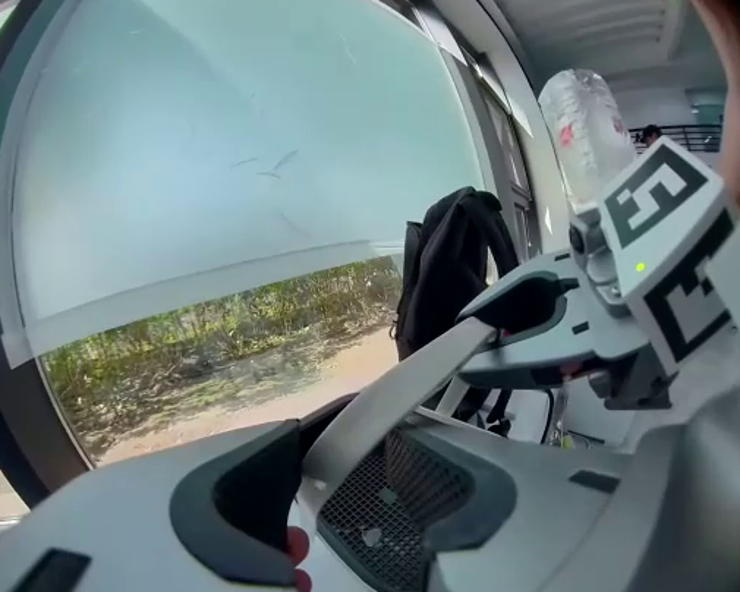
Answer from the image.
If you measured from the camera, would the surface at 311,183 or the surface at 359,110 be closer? The surface at 311,183.
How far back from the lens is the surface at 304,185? 404 millimeters.
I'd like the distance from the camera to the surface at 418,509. 63 millimeters.
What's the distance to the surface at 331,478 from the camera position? 72 millimeters.
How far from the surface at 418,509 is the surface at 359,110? 737 millimeters.
